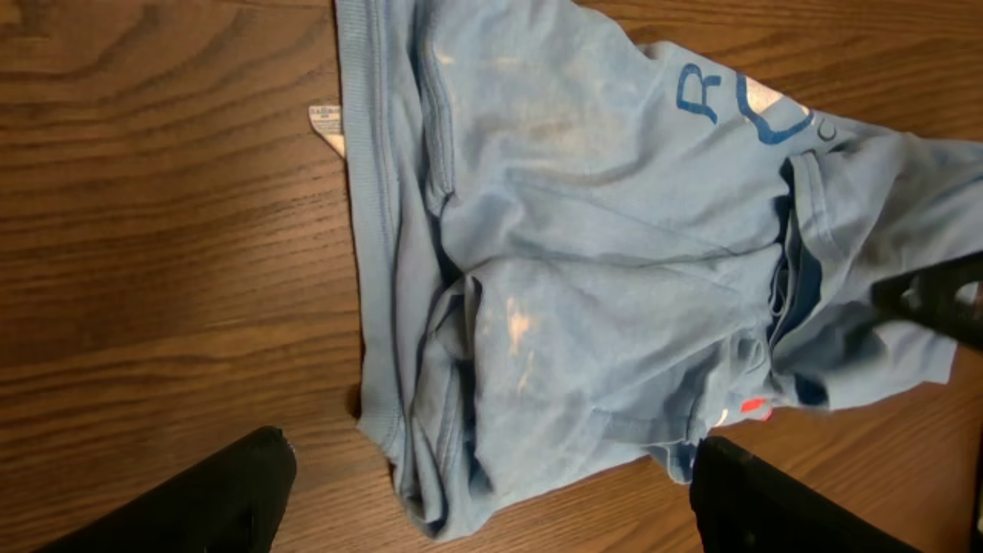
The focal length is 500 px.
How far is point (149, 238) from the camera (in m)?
0.187
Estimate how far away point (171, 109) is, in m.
0.185
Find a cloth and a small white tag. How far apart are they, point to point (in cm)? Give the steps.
Cloth: pixel (636, 225), depth ≈ 26.6 cm
Small white tag: pixel (323, 114), depth ≈ 20.5 cm
Gap across the image ≈ 15.1 cm
Depth gap = 26.6 − 20.5 = 6.1 cm
Distance = √(gap across the image² + depth gap²) = √(15.1² + 6.1²) = 16.3 cm
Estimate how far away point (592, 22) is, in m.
0.227
